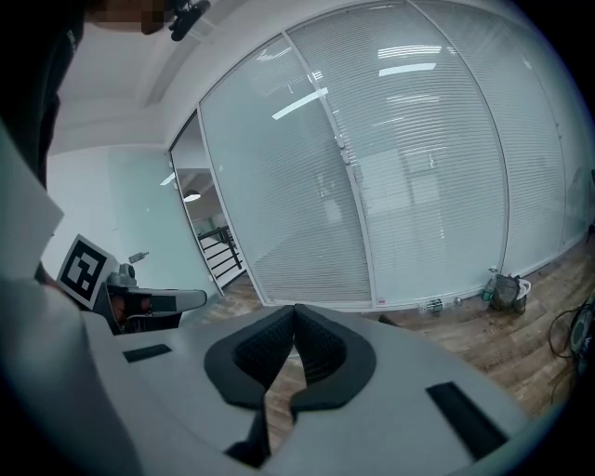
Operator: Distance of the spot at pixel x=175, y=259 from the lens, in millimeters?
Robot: Around 1471 millimeters
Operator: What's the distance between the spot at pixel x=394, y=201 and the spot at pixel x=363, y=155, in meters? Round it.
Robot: Around 0.31 meters
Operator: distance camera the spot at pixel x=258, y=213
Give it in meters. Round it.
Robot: Around 1.09 meters
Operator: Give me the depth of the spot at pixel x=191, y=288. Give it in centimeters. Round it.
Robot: Around 158 centimeters
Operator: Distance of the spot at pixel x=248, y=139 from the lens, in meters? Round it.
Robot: Around 0.91 meters
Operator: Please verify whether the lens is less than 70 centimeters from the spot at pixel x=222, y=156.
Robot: No
